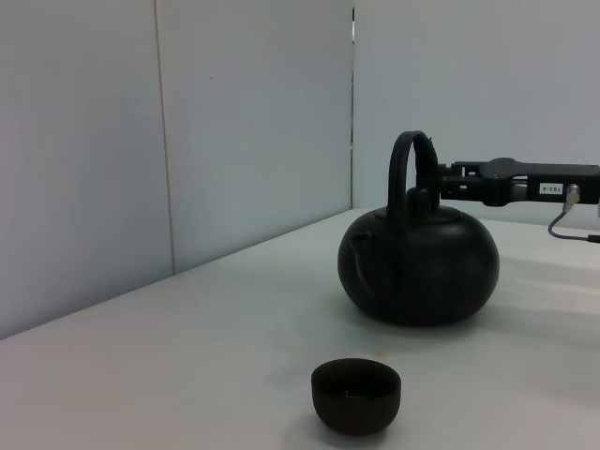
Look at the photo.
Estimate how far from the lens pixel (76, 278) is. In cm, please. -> Around 53.1 cm
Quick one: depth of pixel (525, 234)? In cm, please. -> Around 76.7 cm
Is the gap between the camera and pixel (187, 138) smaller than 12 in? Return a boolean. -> False
